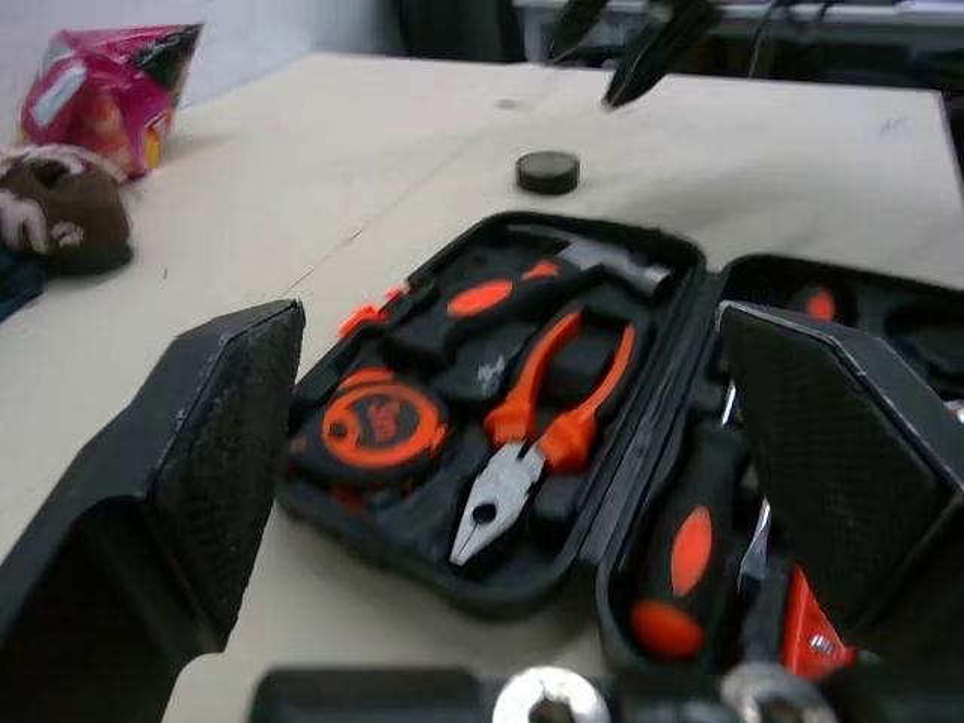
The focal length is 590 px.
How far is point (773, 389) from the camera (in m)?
0.083
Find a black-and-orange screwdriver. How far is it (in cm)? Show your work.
Position in the image: (681, 588)
Edges: (660, 513), (733, 531)
Apparent size = √((733 − 660)² + (531 − 513)²) = 75 px
Physical size ≈ 2.4 cm
Distance = focal length × physical size / apparent size = 590 × 2.4 / 75 = 18.9 cm
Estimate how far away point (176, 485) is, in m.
0.058
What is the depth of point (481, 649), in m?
0.204
